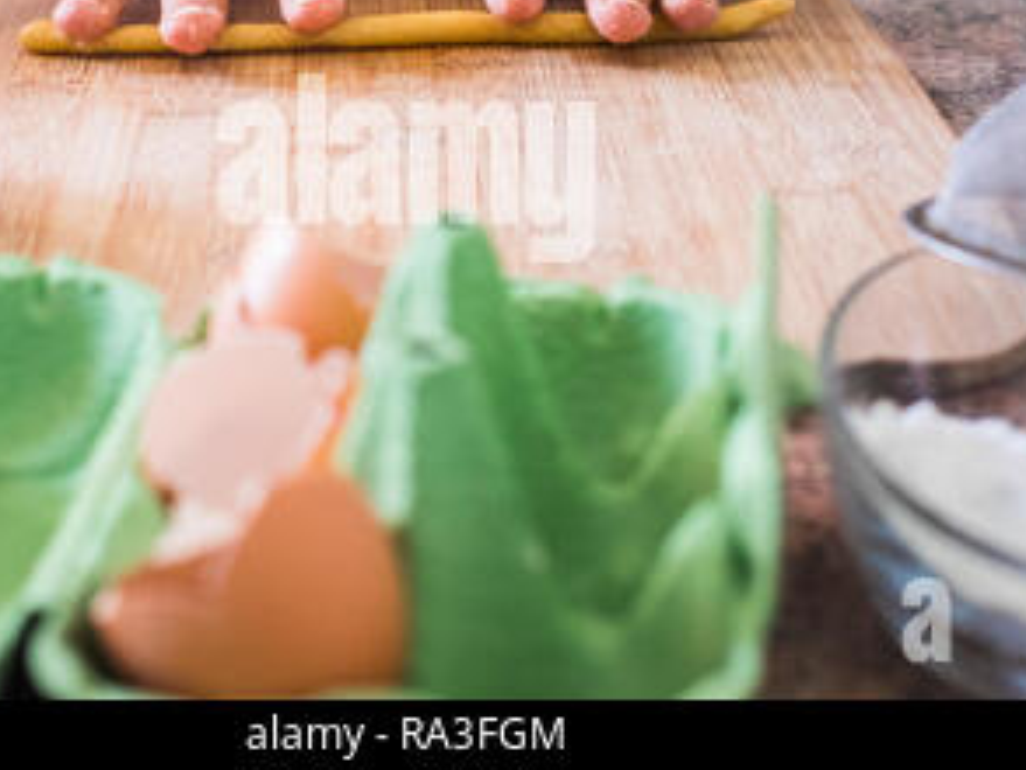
the eggshell half near [267, 603] actual length (cm):
5.6
the yellow dough length (cm):
22.8
viewer distance to the yellow dough (cm):
79.2
foreground pick, the wooden cutting board vs the eggshell half near [267, 603]:
eggshell half
distance from camera to the green egg carton near [548, 484] (cm):
53.3
